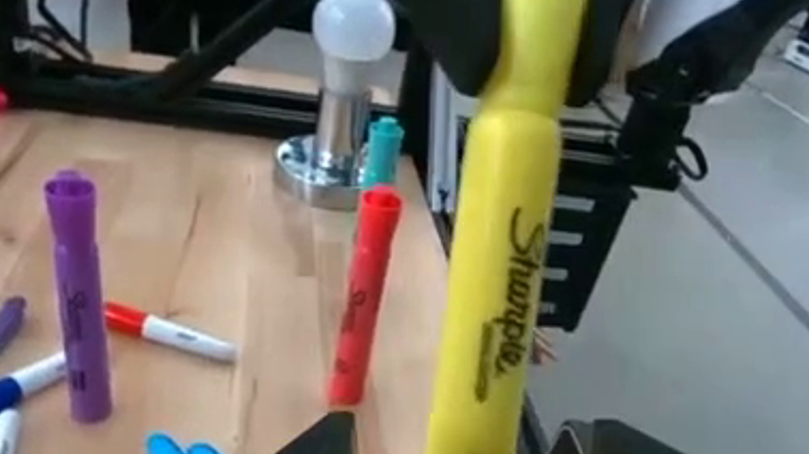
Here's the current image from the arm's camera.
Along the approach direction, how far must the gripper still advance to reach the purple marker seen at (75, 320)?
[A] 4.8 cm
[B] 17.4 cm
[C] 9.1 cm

B

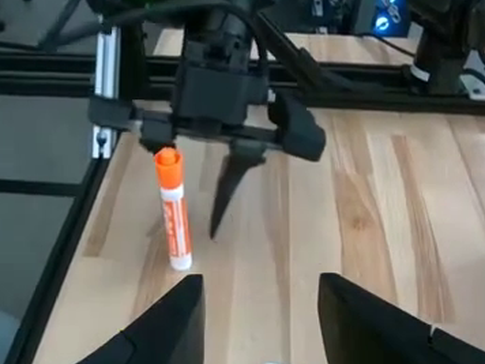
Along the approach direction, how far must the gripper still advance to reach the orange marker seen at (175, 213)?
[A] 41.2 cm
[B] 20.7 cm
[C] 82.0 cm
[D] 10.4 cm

B

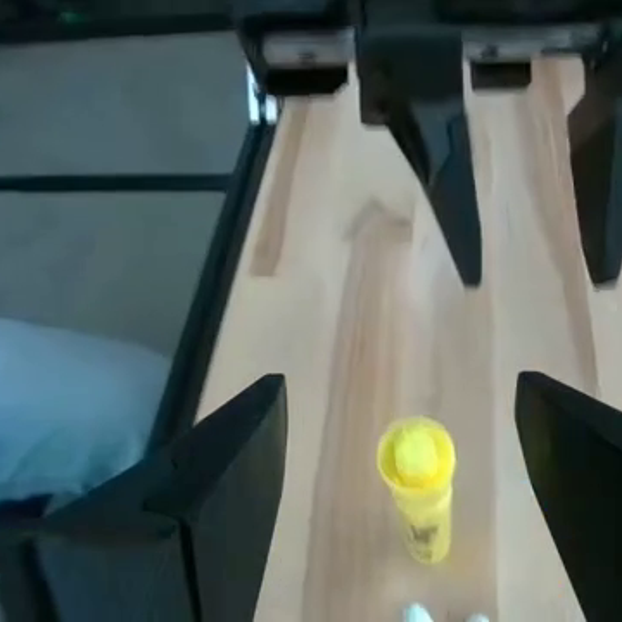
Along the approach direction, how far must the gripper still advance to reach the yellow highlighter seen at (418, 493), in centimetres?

1.0 cm

